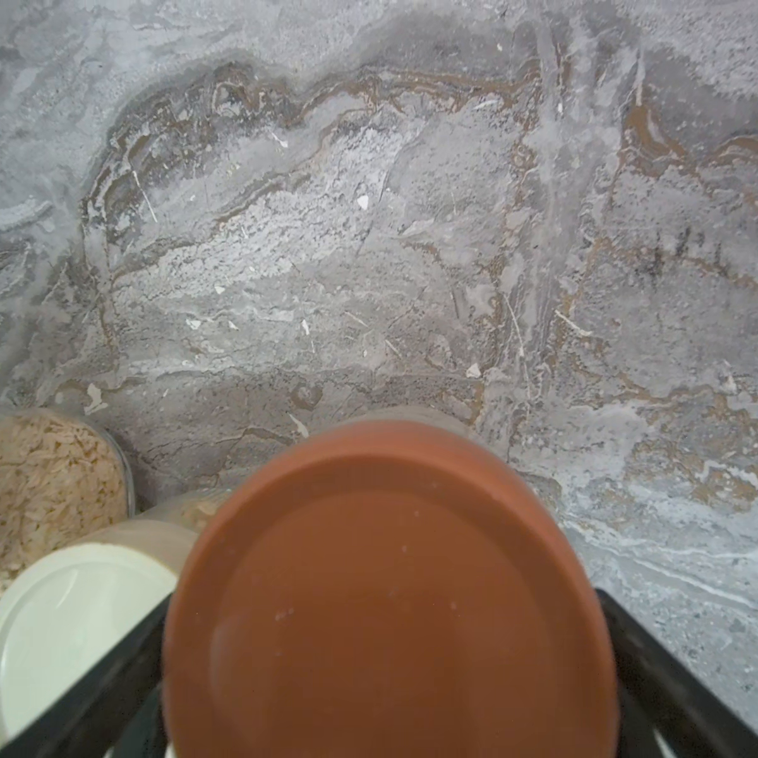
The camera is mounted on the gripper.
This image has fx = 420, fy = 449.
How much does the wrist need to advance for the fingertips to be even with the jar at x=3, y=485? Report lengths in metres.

0.05 metres

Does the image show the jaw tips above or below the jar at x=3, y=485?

below

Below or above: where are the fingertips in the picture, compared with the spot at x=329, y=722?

above

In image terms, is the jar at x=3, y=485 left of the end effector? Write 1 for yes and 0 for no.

1

